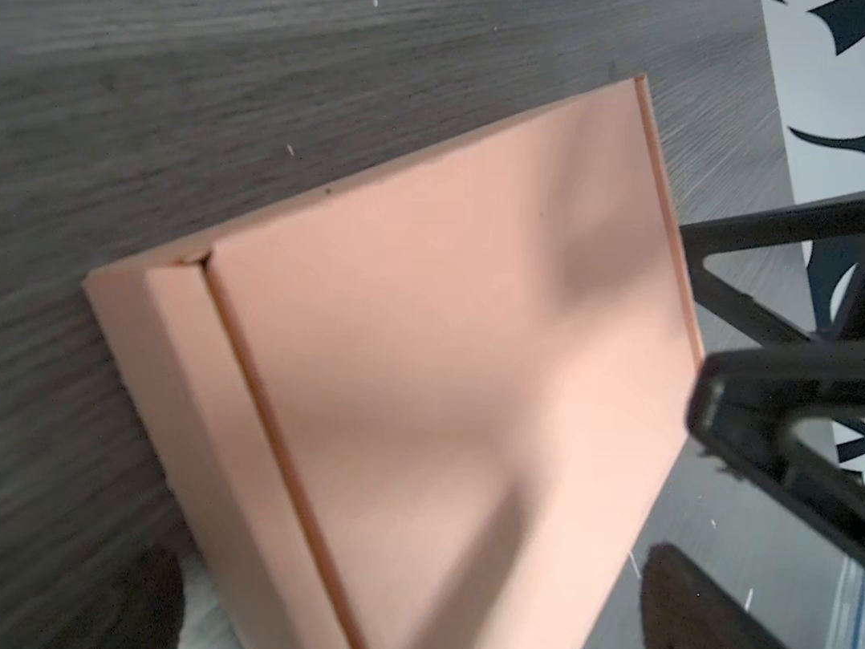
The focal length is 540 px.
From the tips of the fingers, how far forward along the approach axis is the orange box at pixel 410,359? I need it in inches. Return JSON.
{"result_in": 0.6}
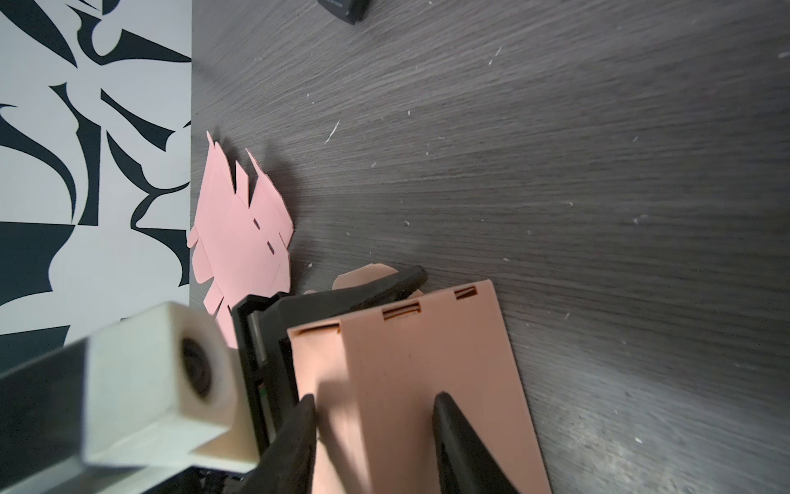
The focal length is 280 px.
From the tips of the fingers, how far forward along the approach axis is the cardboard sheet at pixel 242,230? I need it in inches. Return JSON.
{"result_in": 11.0}
